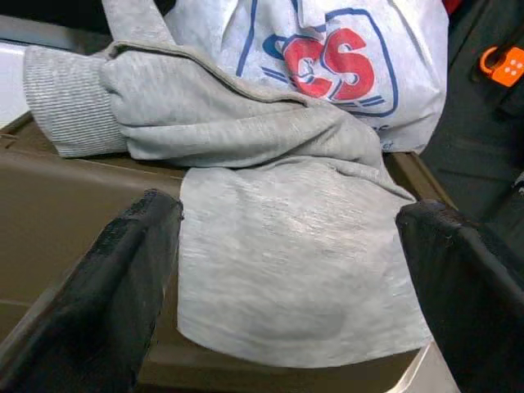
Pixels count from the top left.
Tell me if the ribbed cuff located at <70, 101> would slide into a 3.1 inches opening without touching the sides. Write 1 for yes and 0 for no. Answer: 1
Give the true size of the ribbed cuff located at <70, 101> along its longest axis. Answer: Approx. 2.7 inches.
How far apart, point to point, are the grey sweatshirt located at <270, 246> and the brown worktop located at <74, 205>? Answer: Approx. 5.5 inches.
